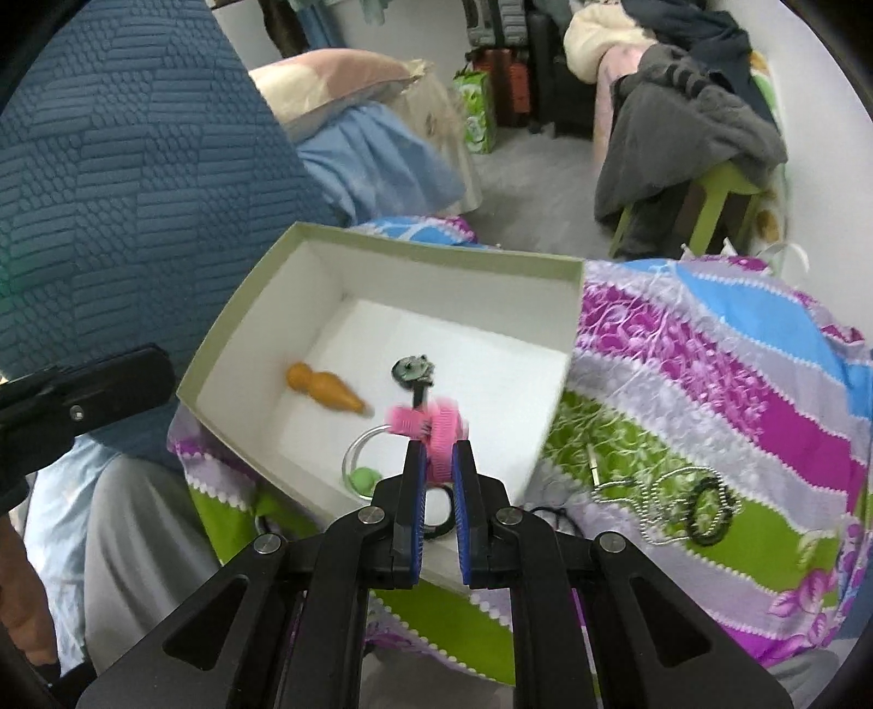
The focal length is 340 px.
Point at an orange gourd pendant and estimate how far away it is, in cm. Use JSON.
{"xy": [325, 390], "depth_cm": 27.8}
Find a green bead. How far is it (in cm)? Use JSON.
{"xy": [363, 476], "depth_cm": 24.4}
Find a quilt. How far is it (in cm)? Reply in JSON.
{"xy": [709, 382], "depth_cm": 22.1}
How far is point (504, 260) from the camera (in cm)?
19.1
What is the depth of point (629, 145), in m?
0.510
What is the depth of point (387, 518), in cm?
7.8
